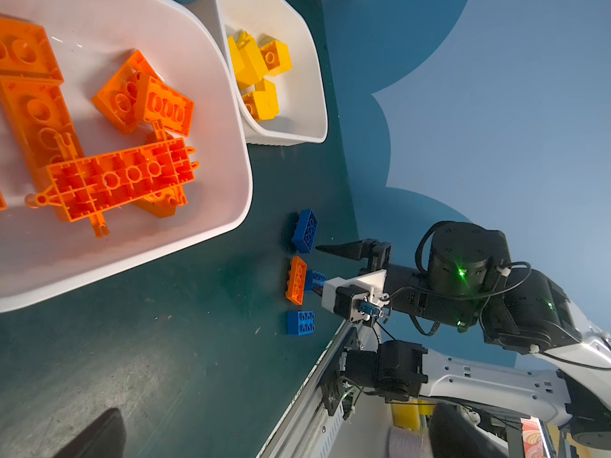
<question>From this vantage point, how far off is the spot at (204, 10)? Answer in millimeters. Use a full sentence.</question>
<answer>The spot at (204, 10) is at a depth of 266 millimetres.</answer>
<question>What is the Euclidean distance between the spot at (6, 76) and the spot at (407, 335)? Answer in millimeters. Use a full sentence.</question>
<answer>Measured point to point, the spot at (6, 76) and the spot at (407, 335) are 896 millimetres apart.</answer>
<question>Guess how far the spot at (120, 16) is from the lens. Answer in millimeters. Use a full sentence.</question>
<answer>Seen from the camera, the spot at (120, 16) lies at a depth of 208 millimetres.</answer>
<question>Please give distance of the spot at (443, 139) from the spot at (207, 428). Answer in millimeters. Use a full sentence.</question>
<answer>Measured in 3D, the distance from the spot at (443, 139) to the spot at (207, 428) is 710 millimetres.</answer>
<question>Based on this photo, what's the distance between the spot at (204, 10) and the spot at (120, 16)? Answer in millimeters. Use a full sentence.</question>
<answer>The 3D distance between the spot at (204, 10) and the spot at (120, 16) comes to 81 millimetres.</answer>
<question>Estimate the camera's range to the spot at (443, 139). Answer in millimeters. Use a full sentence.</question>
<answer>The estimated depth of the spot at (443, 139) from the camera is 732 millimetres.</answer>
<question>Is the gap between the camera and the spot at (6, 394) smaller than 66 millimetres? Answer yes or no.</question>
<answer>no</answer>
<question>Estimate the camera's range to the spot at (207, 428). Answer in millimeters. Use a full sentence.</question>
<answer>The scene depth at the spot at (207, 428) is 282 millimetres.</answer>
